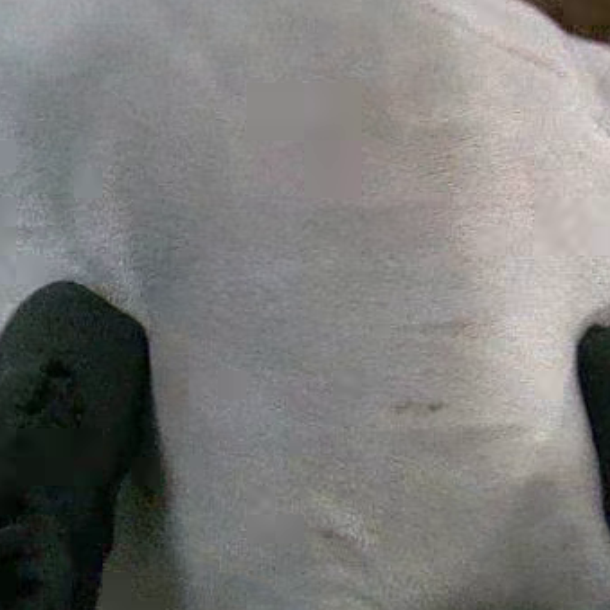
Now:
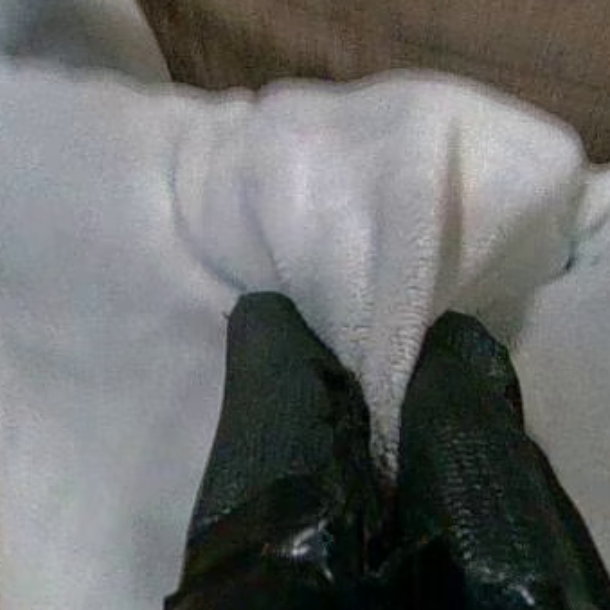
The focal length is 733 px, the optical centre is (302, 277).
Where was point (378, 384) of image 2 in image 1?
moved
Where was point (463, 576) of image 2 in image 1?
on the gripper
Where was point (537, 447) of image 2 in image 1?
on the gripper
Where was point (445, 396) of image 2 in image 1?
on the gripper
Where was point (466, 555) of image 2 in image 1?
on the gripper
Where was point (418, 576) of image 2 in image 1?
on the gripper
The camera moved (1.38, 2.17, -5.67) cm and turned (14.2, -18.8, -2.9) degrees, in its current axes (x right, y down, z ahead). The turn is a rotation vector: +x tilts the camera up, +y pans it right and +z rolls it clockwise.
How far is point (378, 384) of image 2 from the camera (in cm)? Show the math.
Match in image 1: it moved, so can't triangulate
Estimated depth: about 7.2 cm
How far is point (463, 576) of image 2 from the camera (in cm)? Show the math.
Match in image 1: it moves with the camera, so can't triangulate
Estimated depth: about 5.8 cm
